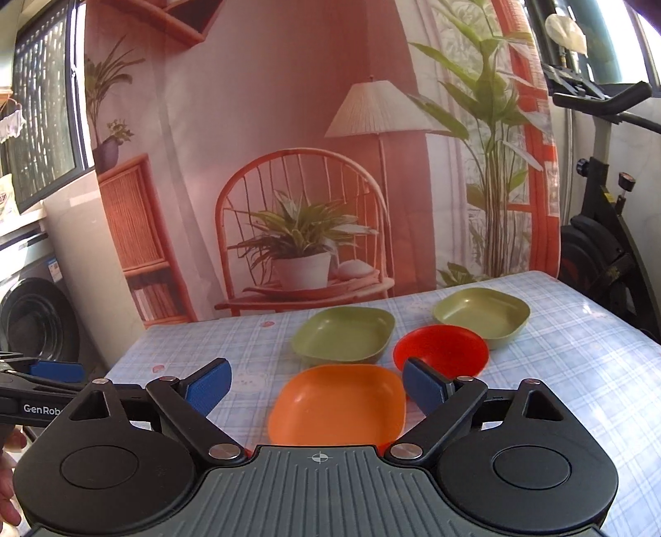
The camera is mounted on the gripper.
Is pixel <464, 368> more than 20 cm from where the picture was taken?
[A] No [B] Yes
[B] Yes
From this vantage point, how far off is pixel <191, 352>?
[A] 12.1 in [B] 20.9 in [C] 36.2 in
[B] 20.9 in
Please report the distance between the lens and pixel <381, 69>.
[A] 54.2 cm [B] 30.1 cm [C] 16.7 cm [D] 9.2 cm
[A] 54.2 cm
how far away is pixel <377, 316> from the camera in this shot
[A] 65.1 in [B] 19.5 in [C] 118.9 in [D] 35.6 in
[B] 19.5 in
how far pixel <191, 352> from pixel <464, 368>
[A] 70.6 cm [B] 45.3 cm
[B] 45.3 cm
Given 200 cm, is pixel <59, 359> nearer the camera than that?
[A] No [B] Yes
[B] Yes
